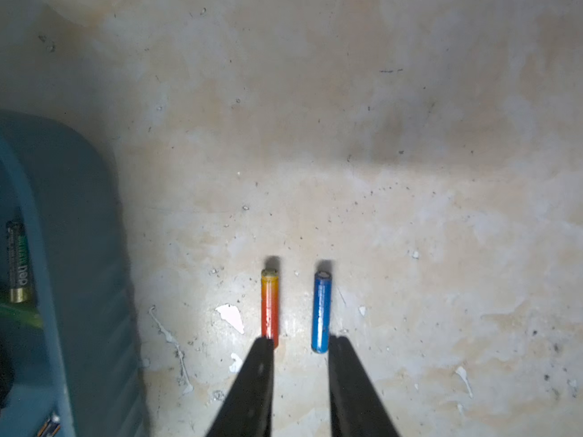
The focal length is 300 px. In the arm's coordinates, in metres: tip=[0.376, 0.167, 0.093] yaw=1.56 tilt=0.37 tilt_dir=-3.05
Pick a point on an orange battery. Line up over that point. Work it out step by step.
Orange battery: pixel (267, 275)
Going straight down, the gripper lands at: (293, 264)
Offset right in the image: about -0.014 m
Offset up in the image: about -0.002 m
Image right, in the arm's axes = (cos(yaw), sin(yaw)) = (cos(1.56), sin(1.56)) = (0.011, 1.000)
Image up, in the arm's axes = (-sin(yaw), cos(yaw)) = (-1.000, 0.011)
Move = offset right * image right + offset up * image up = -0.014 * (0.011, 1.000) + (-0.002) * (-1.000, 0.011) = (0.002, -0.014) m
New position = tip + move = (0.376, 0.167) + (0.002, -0.014) = (0.378, 0.153) m
Distance to move = sqrt(0.002^2 + (-0.014)^2) = 0.014 m
Lined up already (within 0.02 m)? 0.014 < 0.02, so yes
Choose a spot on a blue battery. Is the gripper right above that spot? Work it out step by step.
Blue battery: pixel (321, 277)
Going straight down, the gripper lands at: (293, 264)
Offset right in the image: about 0.016 m
Offset up in the image: about -0.004 m
Image right, in the arm's axes = (cos(yaw), sin(yaw)) = (cos(1.56), sin(1.56)) = (0.011, 1.000)
Image up, in the arm's axes = (-sin(yaw), cos(yaw)) = (-1.000, 0.011)
Move = offset right * image right + offset up * image up = 0.016 * (0.011, 1.000) + (-0.004) * (-1.000, 0.011) = (0.004, 0.016) m
New position = tip + move = (0.376, 0.167) + (0.004, 0.016) = (0.380, 0.183) m
Distance to move = sqrt(0.004^2 + 0.016^2) = 0.016 m
Lined up (within 0.02 m)? 0.016 < 0.02, so yes
